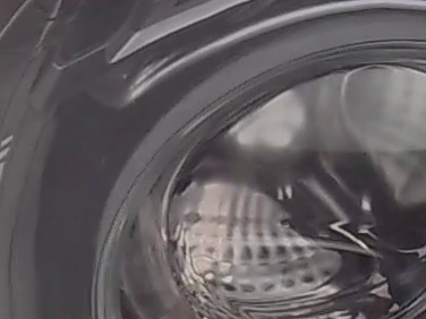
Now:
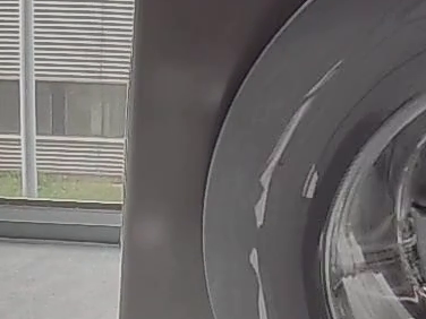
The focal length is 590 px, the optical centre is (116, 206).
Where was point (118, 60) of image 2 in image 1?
hidden
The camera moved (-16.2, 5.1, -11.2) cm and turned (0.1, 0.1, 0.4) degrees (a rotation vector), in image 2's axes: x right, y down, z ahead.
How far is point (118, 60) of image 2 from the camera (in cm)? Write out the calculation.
Same point in image 1: hidden, so can't triangulate
Depth ≈ 115.6 cm
